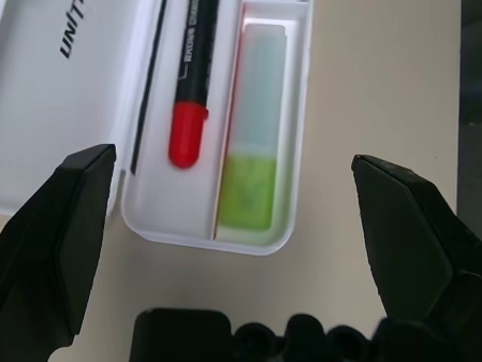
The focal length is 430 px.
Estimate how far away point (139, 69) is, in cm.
23.3
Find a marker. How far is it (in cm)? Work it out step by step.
Location: (189, 114)
Edge pixels: (181, 60), (210, 64)
Span in pixels = sqrt((210 - 181)^2 + (64 - 60)^2) = 29 px
Actual span: about 1.6 cm
Depth = focal length * actual span / span in pixels = 430 * 1.6 / 29 = 23.7 cm
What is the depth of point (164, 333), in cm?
6.3
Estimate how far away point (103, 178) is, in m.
0.11
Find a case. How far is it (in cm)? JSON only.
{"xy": [74, 60], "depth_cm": 19.9}
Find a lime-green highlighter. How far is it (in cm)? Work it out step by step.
Location: (246, 198)
Edge pixels: (230, 123), (278, 129)
Span in pixels = sqrt((278 - 230)^2 + (129 - 123)^2) = 48 px
Actual span: about 2.5 cm
Depth = focal length * actual span / span in pixels = 430 * 2.5 / 48 = 22.4 cm
